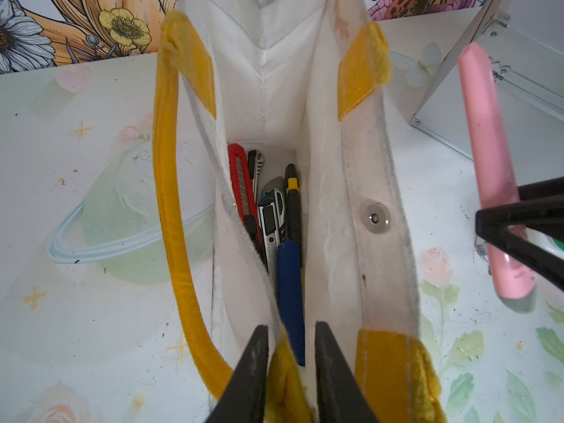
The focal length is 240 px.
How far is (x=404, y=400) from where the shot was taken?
9.4 centimetres

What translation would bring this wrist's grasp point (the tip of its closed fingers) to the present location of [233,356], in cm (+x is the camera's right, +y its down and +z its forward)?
(-6.0, 10.9, 18.7)

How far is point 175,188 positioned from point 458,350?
360 mm

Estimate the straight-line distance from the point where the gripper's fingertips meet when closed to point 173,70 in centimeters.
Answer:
13.8

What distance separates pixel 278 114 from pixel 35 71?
41.1 centimetres

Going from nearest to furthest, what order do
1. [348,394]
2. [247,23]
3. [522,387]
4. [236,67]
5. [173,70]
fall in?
1. [348,394]
2. [173,70]
3. [247,23]
4. [236,67]
5. [522,387]

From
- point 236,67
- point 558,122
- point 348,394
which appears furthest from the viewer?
point 558,122

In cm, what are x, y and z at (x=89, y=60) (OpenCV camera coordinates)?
(-31.1, -22.9, 39.5)

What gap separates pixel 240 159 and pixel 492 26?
30.6cm

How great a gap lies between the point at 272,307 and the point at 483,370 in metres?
0.341

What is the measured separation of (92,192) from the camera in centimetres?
33.5

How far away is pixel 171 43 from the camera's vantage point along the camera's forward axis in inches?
4.91

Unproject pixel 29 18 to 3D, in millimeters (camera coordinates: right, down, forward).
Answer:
(-336, -242, 328)

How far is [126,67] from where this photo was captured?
391 mm

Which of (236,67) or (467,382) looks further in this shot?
(467,382)

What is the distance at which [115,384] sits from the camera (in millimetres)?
277

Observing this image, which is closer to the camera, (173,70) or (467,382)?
(173,70)

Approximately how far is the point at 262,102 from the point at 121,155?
0.235 meters

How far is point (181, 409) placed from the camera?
0.887 feet

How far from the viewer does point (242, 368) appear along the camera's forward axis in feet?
0.239

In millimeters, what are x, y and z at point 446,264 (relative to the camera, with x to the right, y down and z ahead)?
(222, 66, 310)

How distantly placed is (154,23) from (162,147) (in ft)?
1.178

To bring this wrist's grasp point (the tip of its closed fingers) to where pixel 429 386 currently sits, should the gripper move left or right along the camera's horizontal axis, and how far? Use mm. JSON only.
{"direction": "right", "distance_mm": 53}

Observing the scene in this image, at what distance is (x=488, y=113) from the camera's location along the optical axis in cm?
13.7

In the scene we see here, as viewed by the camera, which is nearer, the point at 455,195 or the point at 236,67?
the point at 236,67

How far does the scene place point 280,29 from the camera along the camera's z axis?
17.5cm

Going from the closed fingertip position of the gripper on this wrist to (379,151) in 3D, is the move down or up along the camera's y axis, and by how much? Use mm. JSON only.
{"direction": "up", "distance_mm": 78}
